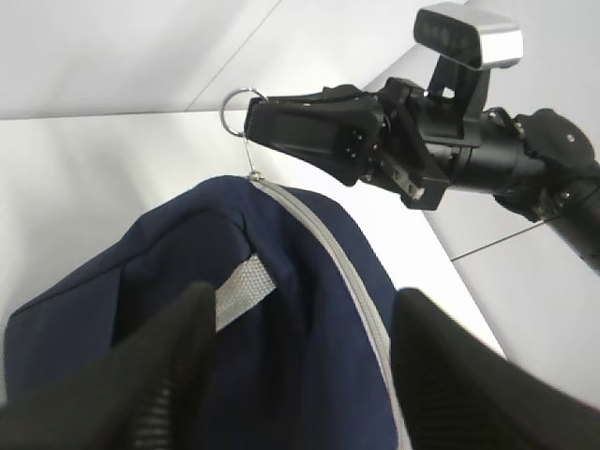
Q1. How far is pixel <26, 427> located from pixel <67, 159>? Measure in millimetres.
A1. Best guess: 415 mm.

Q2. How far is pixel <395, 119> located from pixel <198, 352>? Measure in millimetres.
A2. Best guess: 208 mm.

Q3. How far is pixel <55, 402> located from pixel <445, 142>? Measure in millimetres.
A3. Best guess: 254 mm.

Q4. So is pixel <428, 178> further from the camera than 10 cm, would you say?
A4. yes

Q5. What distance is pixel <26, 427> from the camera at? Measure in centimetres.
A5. Roughly 5.6 cm.

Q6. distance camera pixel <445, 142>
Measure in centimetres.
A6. 27.7 cm from the camera.

